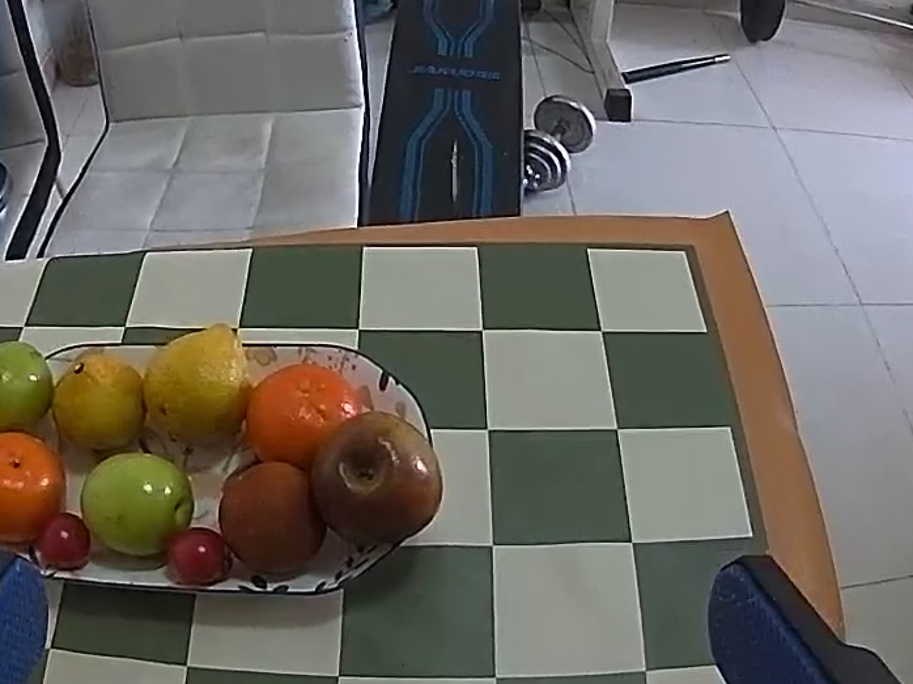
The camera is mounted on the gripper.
Question: Give me the width of the dark red apple at pixel (377, 470), please. Use m.
Answer: ~0.061 metres.

Question: What's the distance to the plate from the camera position, in m?
Answer: ~0.397 metres.

Question: Estimate the camera's range to the dark red apple at pixel (377, 470). Use m.
Answer: ~0.368 metres.

